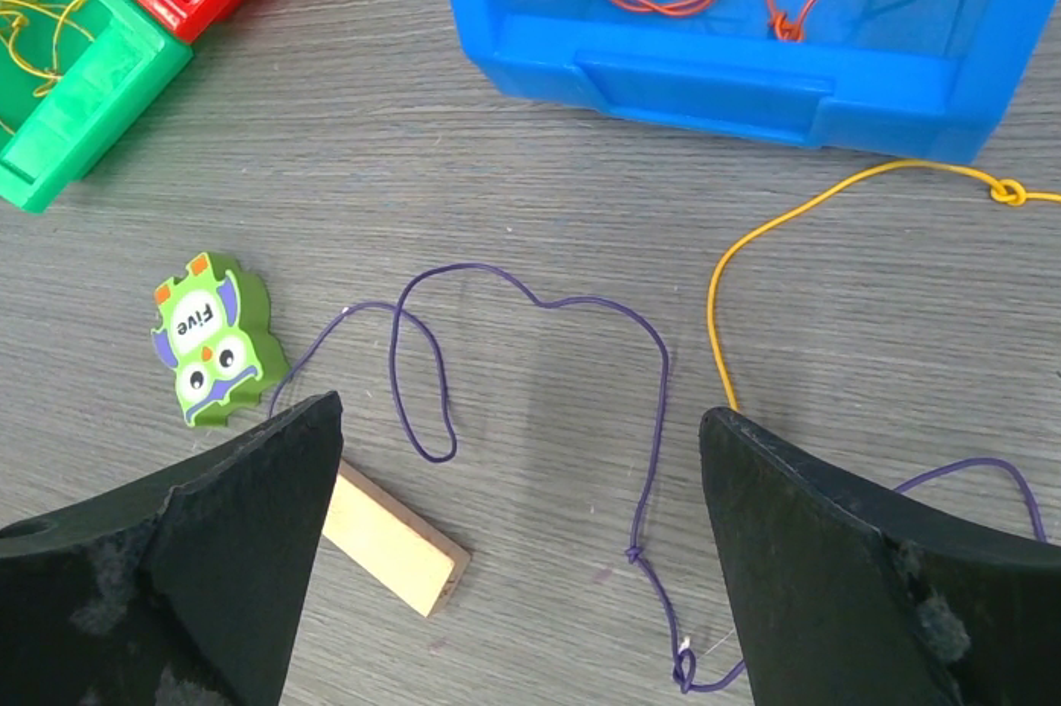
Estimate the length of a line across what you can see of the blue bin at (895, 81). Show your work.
True span ≈ 14.9 cm
Opposite edges: (481, 69), (1025, 69)
Span in pixels = 1025 - 481 = 544 px
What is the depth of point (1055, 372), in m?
0.190
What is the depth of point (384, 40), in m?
0.293
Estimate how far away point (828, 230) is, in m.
0.217
